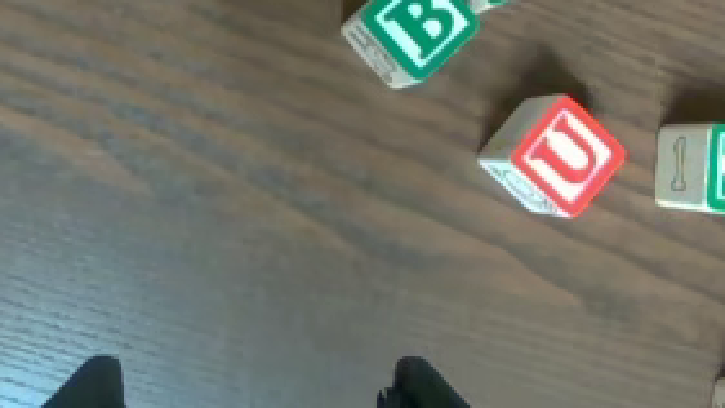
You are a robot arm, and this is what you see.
depth of the spot at [628, 148] - 32 cm
depth of the spot at [648, 179] - 33 cm
depth of the spot at [623, 9] - 32 cm
depth of the spot at [39, 140] - 28 cm
depth of the spot at [628, 174] - 32 cm
depth of the spot at [119, 246] - 28 cm
3D dist the spot at [285, 223] to the spot at [628, 148] - 13 cm
the spot at [648, 179] to the spot at [39, 140] dist - 22 cm
